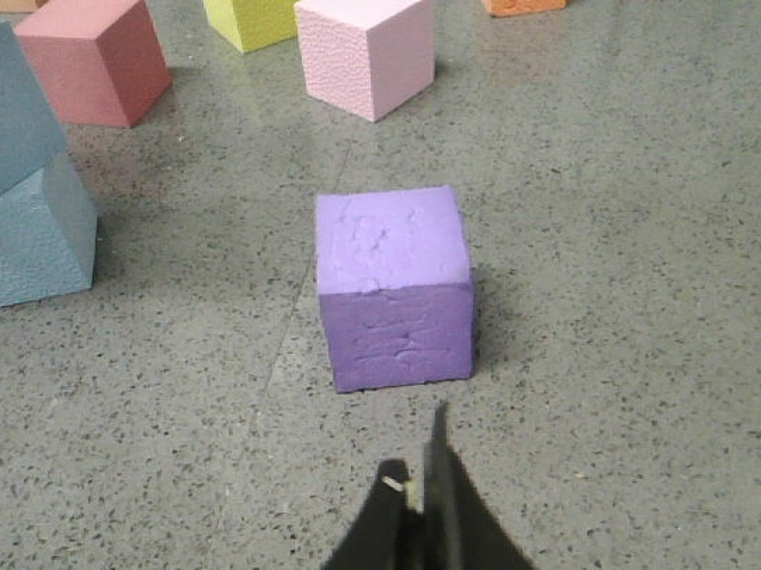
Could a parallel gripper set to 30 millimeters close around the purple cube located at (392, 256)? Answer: No.
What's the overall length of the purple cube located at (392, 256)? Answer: 80 millimeters.
